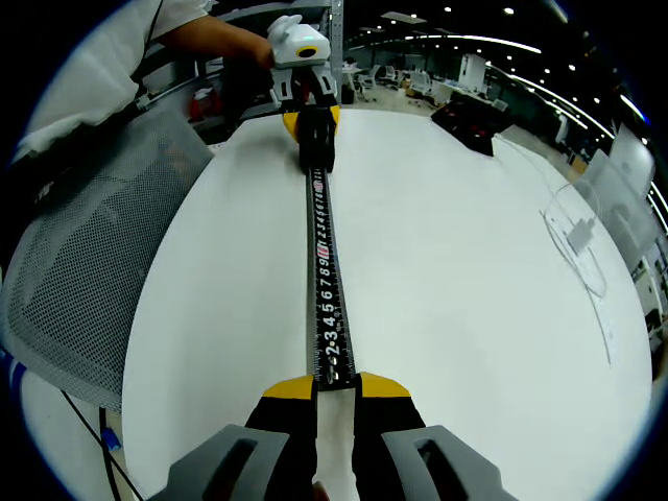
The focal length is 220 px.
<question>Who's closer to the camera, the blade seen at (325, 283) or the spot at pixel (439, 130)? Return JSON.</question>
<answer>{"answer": "blade seen at (325, 283)"}</answer>
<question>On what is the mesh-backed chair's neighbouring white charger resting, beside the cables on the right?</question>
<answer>On the white table</answer>
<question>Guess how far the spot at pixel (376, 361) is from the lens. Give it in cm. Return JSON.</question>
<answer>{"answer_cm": 13.7}</answer>
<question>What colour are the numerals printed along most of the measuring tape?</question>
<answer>White</answer>
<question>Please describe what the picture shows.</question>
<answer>A black measuring tape is stretched over a white table between two grippers with yellow-tipped jaws, with an office in the background.</answer>
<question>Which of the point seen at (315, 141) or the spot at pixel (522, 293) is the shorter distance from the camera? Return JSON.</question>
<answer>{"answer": "spot at pixel (522, 293)"}</answer>
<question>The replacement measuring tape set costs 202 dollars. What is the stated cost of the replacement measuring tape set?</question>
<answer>The stated cost is 202 dollars.</answer>
